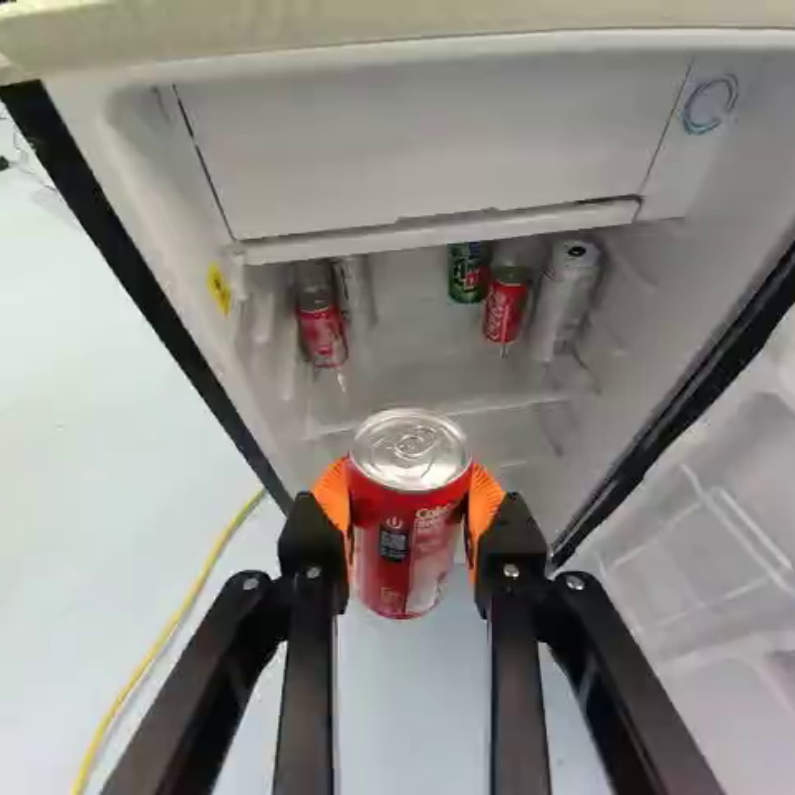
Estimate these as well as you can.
[request] If the fridge seen at <716, 456> is the reference, is the dark can seen at <322, 335> closer to the camera or farther away?
[reply] farther
[request] Would a 62 millimeters gap between the fingers be too small for the red can seen at <411, 462>?
[reply] Nope.
[request] When the dark can seen at <322, 335> is moved to the red can seen at <411, 462>, is the motion up or down in the image?
[reply] down
[request] Does the fridge seen at <716, 456> need to be pushed right or left to be horizontally centred in the photo?
[reply] left
[request] To get to the fridge seen at <716, 456> in this view, which way must the red can seen at <411, 462> slide, left or right?
[reply] right
[request] Would a person carrying the dark can seen at <322, 335> over to the fridge seen at <716, 456> have to move it toward the right or the left side of the photo?
[reply] right
[request] Starting at the dark can seen at <322, 335> in the picture, would you move down or up to reach the fridge seen at <716, 456>?
[reply] down
[request] The dark can seen at <322, 335> stays put; to reach it, must the red can seen at <411, 462> move farther from the camera or closer to it?
[reply] farther
